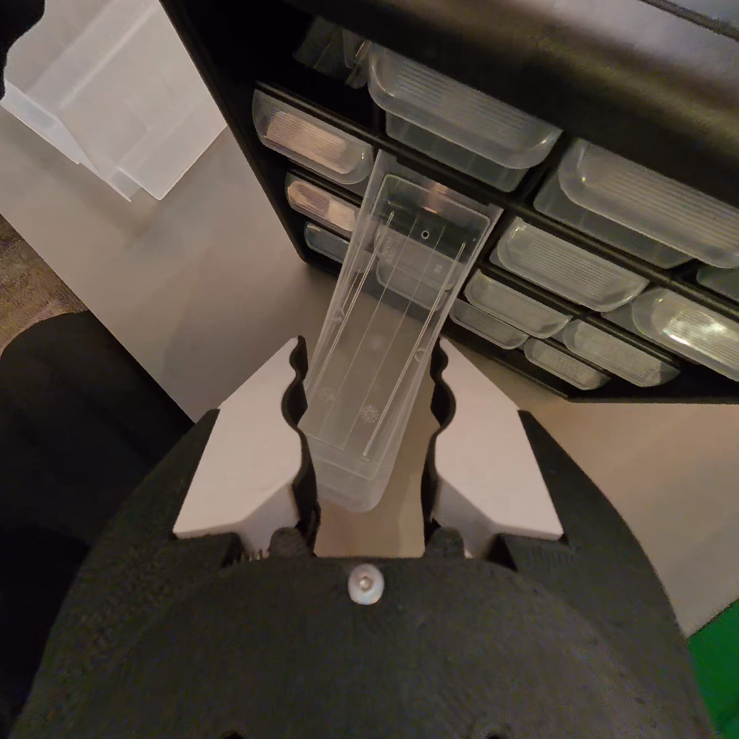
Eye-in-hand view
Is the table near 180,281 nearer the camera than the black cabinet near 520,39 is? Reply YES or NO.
NO
